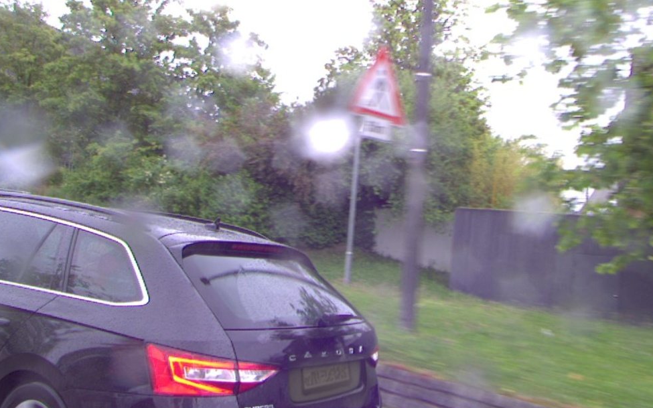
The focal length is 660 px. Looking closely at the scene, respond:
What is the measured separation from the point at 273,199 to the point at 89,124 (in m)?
9.38

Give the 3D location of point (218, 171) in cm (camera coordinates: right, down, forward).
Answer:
(-345, -97, 2135)

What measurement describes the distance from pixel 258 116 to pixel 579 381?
18.1 metres

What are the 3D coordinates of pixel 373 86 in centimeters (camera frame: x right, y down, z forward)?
(46, -109, 645)

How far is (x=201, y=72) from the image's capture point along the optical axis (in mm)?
26866

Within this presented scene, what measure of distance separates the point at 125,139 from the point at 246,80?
581cm

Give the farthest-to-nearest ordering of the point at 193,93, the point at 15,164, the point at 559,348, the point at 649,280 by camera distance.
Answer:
the point at 15,164 > the point at 193,93 > the point at 649,280 > the point at 559,348

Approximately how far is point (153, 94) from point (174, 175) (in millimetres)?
3878

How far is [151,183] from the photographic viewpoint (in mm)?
23557

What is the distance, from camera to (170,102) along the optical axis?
2547cm

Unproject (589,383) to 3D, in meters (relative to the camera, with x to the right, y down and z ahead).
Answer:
(2.17, 1.42, 5.30)

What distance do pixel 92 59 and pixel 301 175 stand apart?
33.1ft

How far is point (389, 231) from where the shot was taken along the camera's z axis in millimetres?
24381

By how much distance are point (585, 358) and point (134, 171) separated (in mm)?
19779

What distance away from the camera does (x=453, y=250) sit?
2339cm

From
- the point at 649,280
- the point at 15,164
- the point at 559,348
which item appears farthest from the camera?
the point at 15,164

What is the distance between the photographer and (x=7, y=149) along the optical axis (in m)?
30.8

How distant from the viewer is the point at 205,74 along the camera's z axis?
27272mm

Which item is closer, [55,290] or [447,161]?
[55,290]

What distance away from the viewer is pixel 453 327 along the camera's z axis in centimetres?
709

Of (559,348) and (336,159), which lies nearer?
(559,348)

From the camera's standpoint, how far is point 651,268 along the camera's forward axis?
18707 millimetres
